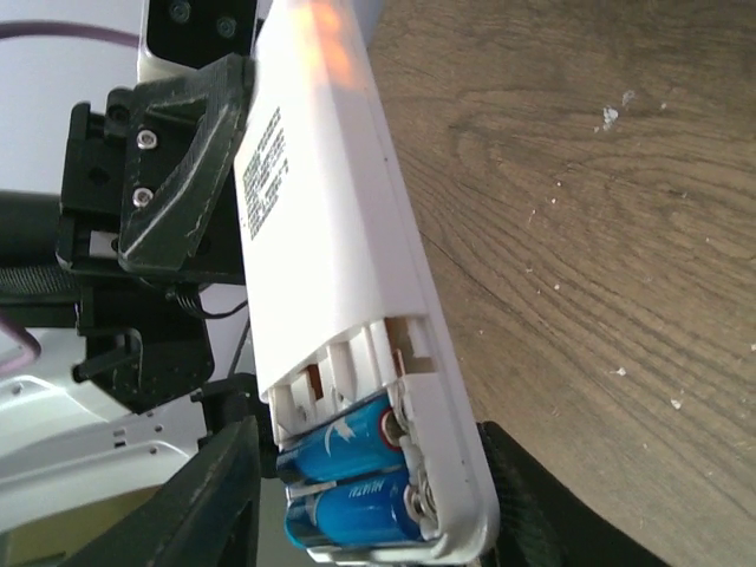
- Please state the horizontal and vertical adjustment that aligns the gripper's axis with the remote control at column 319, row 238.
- Left: 12 millimeters, up: 43 millimeters
